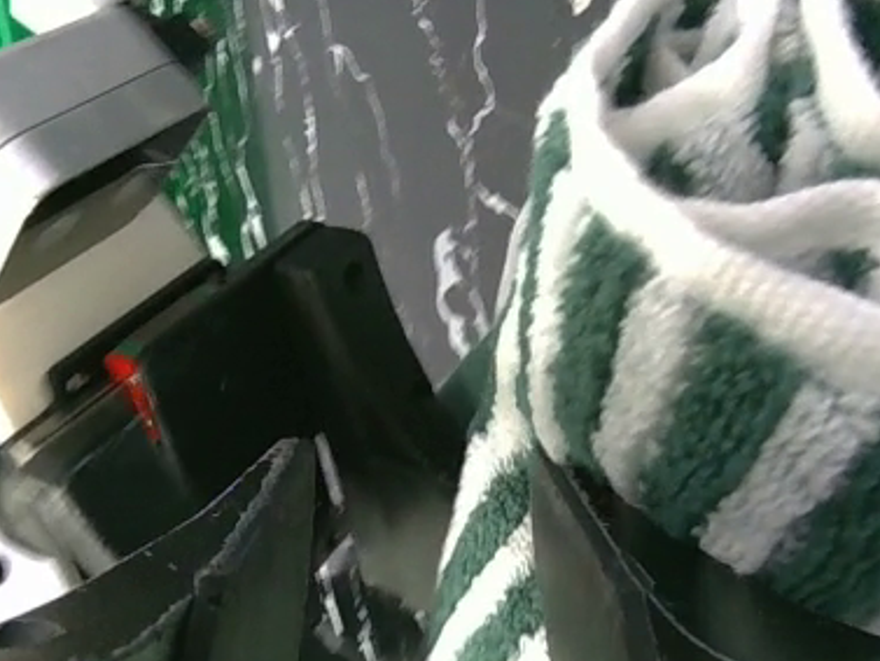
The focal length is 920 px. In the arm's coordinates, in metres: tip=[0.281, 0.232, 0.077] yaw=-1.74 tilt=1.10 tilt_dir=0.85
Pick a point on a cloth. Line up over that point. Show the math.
Cloth: at (766, 232)
Spot straight below the gripper: (723, 371)
Offset right in the picture ≈ 0.054 m
Offset up in the picture ≈ 0.050 m
Picture right, in the arm's axes = (cos(yaw), sin(yaw)) = (cos(-1.74), sin(-1.74)) = (-0.168, -0.986)
Picture up, in the arm's axes = (-sin(yaw), cos(yaw)) = (0.986, -0.168)
Move = offset right × picture right + offset up × picture up = 0.054 × (-0.168, -0.986) + 0.050 × (0.986, -0.168) = (0.040, -0.062) m
Goal = tip + move = (0.281, 0.232) + (0.040, -0.062) = (0.321, 0.170) m
Length of the move = √(0.040² + (-0.062)²) = 0.074 m
Lined up before moving (within 0.02 m)? 0.074 ≥ 0.02, so no
